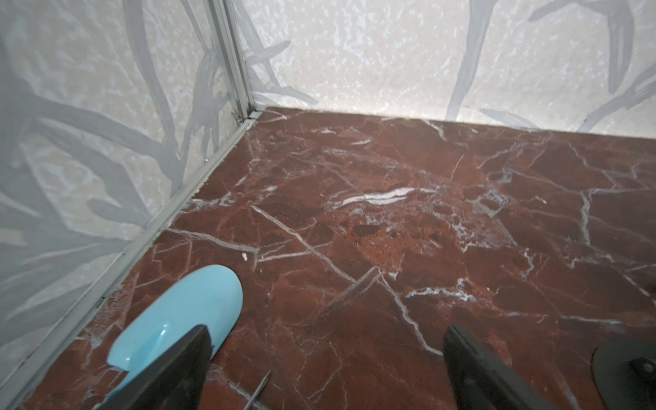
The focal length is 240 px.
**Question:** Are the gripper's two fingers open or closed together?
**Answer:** They are open, with a wide gap between them.

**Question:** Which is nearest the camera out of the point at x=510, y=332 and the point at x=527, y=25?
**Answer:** That would be the point at x=510, y=332.

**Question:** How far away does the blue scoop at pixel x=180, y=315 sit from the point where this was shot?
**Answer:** Roughly 6.9 in from the viewpoint.

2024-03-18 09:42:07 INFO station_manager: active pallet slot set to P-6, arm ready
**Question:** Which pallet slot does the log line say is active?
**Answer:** P-6

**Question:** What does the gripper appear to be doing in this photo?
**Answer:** It seems to be reaching over the surface to handle the items lying there, though it isn't clear exactly what the job is.

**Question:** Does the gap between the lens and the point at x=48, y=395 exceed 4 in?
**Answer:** yes

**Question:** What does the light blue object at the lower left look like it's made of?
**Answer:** It looks like it's made of smooth, slightly shiny plastic.

